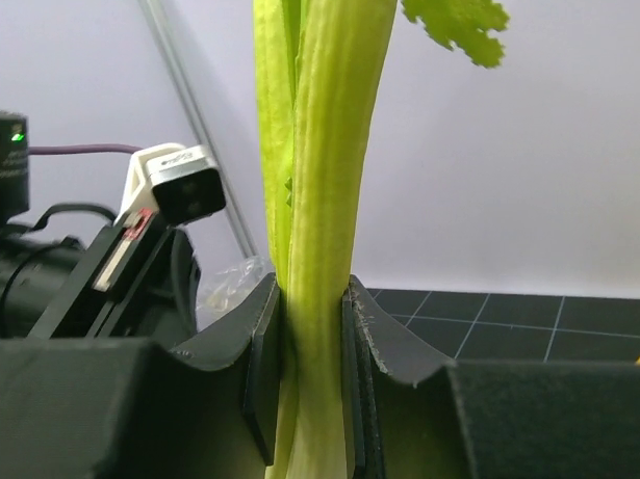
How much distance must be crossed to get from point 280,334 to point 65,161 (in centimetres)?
77.5

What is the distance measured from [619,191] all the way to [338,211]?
1.898 feet

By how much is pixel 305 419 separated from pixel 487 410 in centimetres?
10.2

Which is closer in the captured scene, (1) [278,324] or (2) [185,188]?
(1) [278,324]

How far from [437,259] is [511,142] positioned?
23.9 centimetres

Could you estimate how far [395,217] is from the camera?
2.439ft

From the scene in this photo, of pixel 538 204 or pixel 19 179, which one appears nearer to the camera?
pixel 19 179

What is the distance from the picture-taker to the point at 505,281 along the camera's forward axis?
67.2cm

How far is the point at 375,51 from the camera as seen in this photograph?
0.090 meters

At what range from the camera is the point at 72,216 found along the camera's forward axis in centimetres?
73.6

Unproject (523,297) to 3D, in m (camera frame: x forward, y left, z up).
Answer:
(0.634, -0.319, -0.091)

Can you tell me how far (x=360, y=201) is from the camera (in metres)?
0.775

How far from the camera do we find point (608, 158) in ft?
1.707

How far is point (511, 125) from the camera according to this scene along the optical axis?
0.569m

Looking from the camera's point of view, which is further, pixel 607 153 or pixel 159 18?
pixel 159 18

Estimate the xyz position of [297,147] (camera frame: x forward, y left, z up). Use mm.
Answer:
(100, 6, 23)

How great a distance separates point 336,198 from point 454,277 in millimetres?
672

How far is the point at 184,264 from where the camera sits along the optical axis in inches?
8.69

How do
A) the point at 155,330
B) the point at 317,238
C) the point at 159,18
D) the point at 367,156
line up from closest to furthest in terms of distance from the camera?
the point at 317,238, the point at 155,330, the point at 367,156, the point at 159,18

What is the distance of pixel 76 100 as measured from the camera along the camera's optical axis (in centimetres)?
74.2

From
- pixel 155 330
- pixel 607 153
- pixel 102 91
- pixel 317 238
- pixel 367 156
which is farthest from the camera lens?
pixel 102 91

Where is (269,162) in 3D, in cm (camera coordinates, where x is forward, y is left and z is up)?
(12.4, 1.6, 2.3)

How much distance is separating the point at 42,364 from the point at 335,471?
4.70 inches
